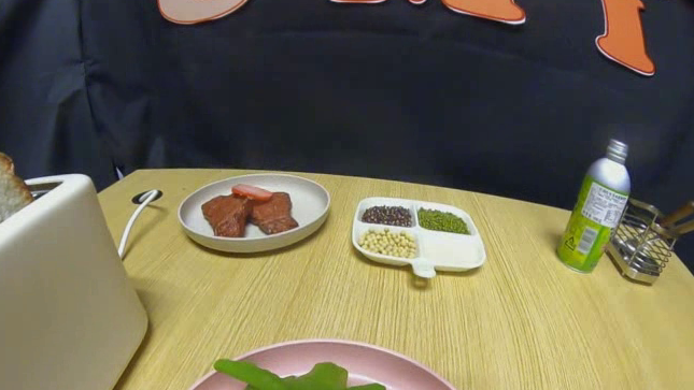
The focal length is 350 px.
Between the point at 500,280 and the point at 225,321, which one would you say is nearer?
the point at 225,321

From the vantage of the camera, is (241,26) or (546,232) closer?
(546,232)

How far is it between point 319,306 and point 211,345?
105mm

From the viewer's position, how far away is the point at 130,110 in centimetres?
80.0

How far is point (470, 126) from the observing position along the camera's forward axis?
25.40 inches

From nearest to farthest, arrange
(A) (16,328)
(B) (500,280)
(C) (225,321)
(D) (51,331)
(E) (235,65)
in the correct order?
(A) (16,328), (D) (51,331), (C) (225,321), (B) (500,280), (E) (235,65)

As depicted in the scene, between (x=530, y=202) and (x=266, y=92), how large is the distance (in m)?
0.600

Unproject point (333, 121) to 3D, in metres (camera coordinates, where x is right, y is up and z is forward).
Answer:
(-0.025, 0.173, 0.708)

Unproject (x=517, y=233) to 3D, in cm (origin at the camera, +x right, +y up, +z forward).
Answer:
(25.2, -5.0, 47.9)

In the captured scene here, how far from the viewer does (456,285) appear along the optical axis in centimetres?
34.8

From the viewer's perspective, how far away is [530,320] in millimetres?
296

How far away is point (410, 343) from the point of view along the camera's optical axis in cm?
26.3

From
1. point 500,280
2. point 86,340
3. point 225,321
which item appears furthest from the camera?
point 500,280

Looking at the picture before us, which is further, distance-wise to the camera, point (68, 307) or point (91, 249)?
point (91, 249)

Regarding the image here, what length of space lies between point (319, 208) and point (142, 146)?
67.3cm

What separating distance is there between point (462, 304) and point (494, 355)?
0.241ft

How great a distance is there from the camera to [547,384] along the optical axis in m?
0.218

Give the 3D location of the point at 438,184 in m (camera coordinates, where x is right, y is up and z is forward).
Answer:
(0.185, 0.032, 0.709)

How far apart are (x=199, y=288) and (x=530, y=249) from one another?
1.381 ft

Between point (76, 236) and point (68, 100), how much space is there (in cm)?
78.1

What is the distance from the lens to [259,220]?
16.82 inches

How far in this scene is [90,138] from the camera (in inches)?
28.95

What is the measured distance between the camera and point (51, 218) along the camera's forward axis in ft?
0.480
